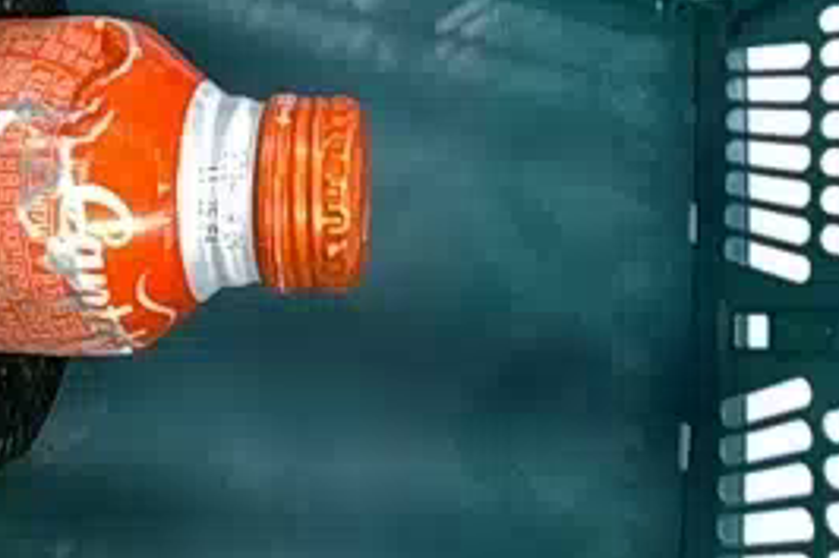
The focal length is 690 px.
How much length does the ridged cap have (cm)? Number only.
4.1
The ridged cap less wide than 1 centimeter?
No.
